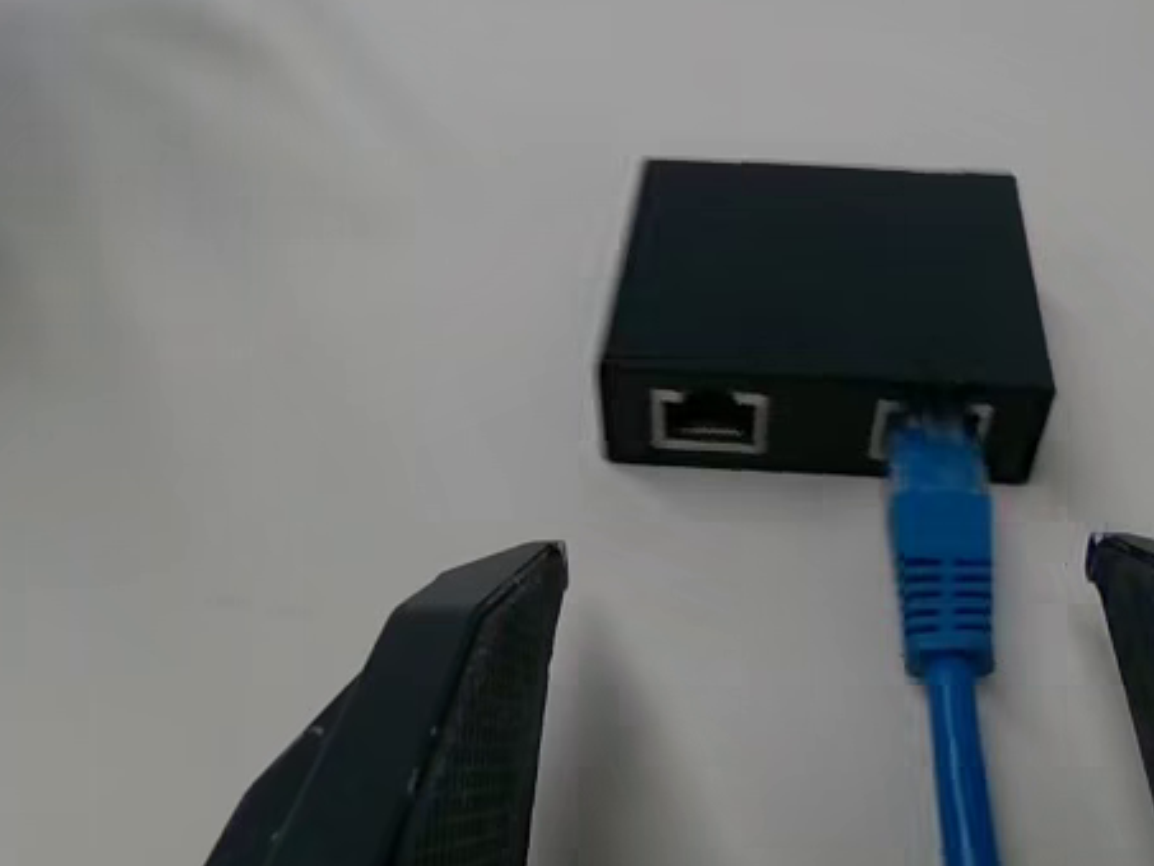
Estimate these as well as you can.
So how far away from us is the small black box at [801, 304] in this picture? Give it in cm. 12.6 centimetres
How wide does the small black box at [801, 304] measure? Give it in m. 0.053 metres
